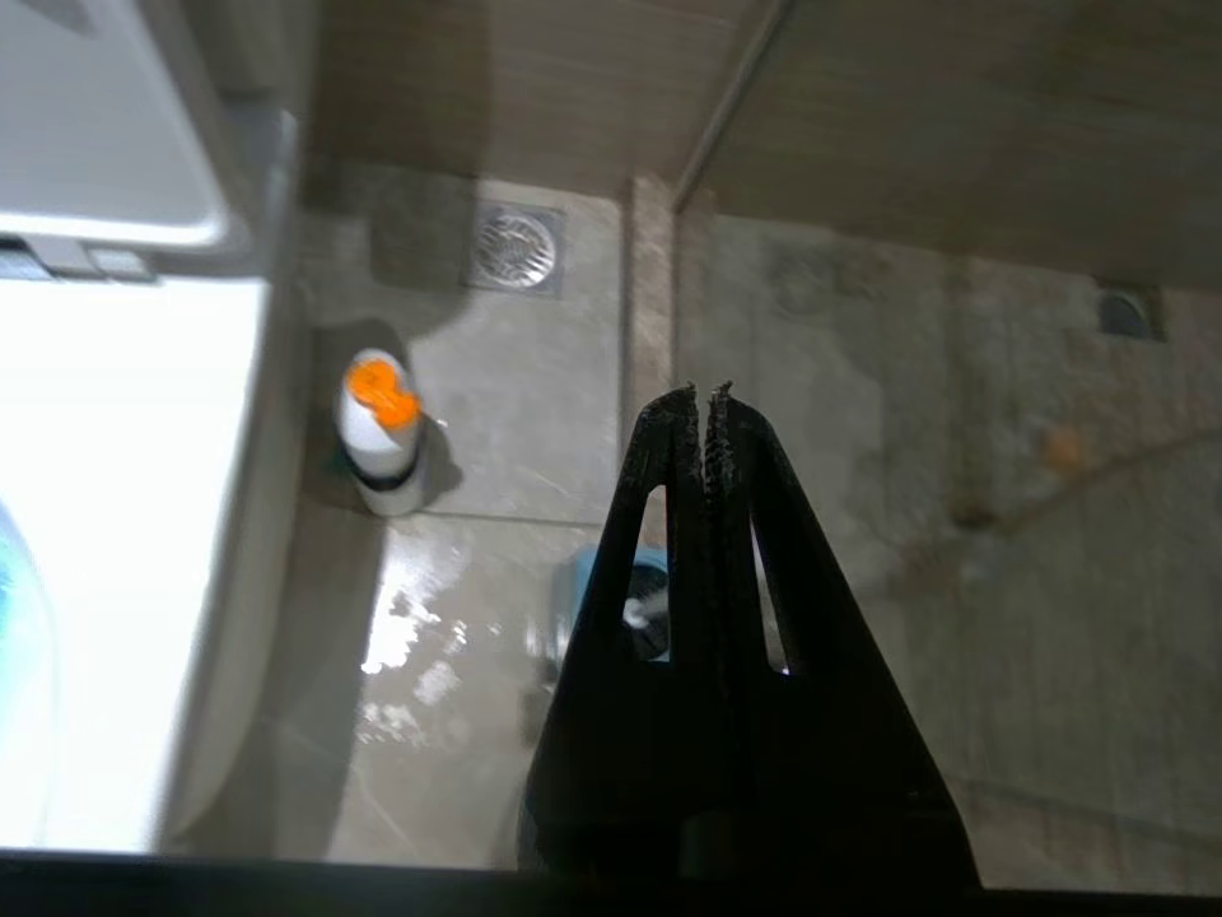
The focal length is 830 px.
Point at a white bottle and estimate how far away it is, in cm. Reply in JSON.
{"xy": [377, 415], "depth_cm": 52.5}
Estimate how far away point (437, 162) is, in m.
0.848
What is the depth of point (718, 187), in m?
0.853
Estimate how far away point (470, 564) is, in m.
0.780
